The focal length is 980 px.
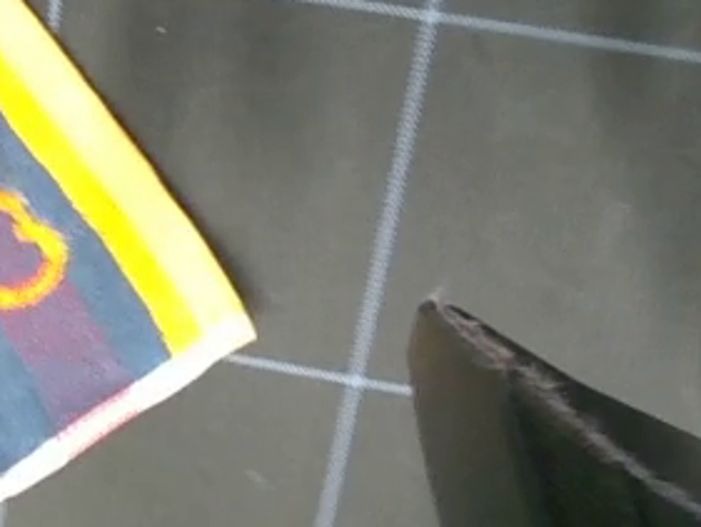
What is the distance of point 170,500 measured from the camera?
311mm

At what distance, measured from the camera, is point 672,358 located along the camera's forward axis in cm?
30.1

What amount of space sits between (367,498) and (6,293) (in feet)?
0.421

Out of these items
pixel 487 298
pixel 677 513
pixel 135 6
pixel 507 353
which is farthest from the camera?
pixel 487 298

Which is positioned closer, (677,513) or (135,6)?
(677,513)

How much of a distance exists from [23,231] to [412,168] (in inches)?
4.57

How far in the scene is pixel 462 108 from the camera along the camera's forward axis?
0.278 metres

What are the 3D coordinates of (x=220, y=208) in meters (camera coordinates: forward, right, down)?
(0.284, -0.038, -0.016)

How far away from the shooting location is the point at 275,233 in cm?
28.7

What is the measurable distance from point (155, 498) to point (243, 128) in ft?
0.402

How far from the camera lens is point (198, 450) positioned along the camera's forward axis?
30.6 centimetres

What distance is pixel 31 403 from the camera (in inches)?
11.47

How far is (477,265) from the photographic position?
29.1cm

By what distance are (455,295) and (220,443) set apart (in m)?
0.085

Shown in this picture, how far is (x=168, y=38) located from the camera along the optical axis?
0.270 meters

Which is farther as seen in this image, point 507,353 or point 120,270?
point 120,270

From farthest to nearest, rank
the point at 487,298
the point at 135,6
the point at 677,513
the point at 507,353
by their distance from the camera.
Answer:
the point at 487,298, the point at 135,6, the point at 507,353, the point at 677,513

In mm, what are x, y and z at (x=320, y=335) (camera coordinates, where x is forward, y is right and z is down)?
(296, -10, 21)

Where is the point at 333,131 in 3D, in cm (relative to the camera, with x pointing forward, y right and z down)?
(27.9, -0.5, -3.7)

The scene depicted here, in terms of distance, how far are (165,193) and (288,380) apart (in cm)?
6.9

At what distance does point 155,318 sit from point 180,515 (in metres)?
0.070

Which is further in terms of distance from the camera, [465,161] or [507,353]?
[465,161]

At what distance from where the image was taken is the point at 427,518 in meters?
0.314
